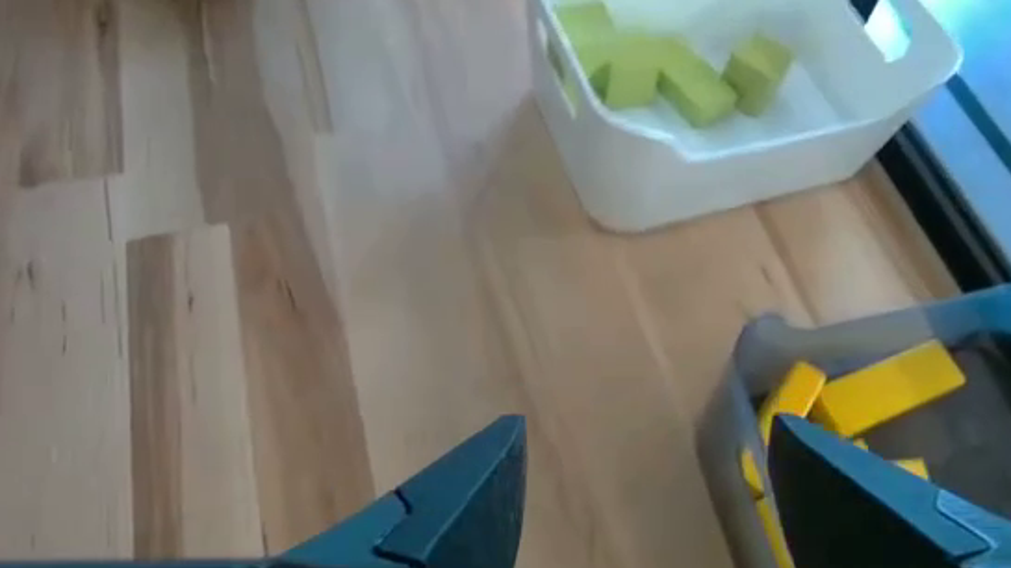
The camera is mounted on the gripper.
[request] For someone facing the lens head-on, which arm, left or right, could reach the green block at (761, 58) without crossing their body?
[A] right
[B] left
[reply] B
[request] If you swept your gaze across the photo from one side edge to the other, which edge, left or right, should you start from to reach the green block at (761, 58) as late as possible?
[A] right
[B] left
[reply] B
